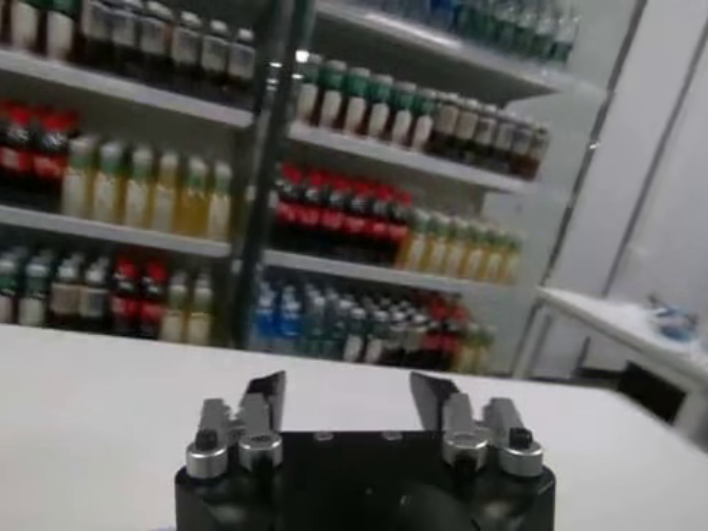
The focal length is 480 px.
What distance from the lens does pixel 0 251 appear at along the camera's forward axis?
4.007ft

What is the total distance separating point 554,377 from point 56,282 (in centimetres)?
252.7

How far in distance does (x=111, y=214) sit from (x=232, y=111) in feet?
1.367

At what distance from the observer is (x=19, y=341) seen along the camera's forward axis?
0.447 meters

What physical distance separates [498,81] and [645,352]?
3.100 ft

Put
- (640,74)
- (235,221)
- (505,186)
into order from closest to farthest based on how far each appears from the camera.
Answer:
(235,221) → (505,186) → (640,74)

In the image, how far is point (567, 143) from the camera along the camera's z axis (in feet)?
5.137

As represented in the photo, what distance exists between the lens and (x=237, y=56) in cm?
121.8

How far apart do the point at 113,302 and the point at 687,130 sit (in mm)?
2755

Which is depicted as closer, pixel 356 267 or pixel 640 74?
pixel 356 267

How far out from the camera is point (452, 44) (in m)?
1.401

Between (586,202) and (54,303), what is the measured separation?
234.0 centimetres

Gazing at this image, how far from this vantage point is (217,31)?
1.188 m

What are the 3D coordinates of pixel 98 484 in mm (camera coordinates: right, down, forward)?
(-180, 154, 318)

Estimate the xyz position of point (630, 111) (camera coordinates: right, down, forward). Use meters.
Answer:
(1.318, -0.732, 2.373)

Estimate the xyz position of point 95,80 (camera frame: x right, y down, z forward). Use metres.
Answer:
(-0.623, -0.446, 1.104)

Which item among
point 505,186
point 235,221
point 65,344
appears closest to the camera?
point 65,344

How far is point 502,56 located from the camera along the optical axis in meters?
1.487

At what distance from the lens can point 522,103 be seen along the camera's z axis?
1734mm

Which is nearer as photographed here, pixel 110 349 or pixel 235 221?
pixel 110 349

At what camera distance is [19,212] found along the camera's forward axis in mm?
1102

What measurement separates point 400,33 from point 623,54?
2.113 feet

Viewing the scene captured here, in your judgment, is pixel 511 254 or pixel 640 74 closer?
pixel 511 254
